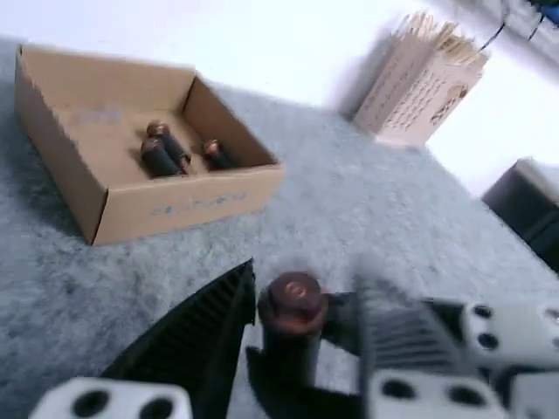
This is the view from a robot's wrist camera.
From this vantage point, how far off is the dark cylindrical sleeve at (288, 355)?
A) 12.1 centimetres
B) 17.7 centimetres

A)

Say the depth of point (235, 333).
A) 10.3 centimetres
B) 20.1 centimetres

A)

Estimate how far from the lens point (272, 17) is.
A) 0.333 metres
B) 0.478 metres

B)

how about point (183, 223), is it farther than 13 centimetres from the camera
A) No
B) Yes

B)

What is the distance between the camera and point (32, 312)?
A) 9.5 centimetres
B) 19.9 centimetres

B)

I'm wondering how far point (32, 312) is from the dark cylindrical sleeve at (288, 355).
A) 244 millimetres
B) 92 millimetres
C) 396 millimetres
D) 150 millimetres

D)

